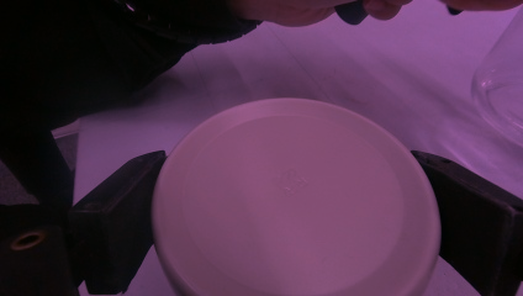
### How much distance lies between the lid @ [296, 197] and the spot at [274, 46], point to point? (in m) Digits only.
0.238

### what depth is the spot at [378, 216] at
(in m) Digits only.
0.068

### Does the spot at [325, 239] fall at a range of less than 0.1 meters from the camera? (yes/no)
yes

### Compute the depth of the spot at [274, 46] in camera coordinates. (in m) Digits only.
0.278

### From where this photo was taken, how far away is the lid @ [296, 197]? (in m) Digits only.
0.072

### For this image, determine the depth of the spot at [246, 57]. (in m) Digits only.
0.267

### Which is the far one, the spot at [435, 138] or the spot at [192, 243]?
spot at [435, 138]

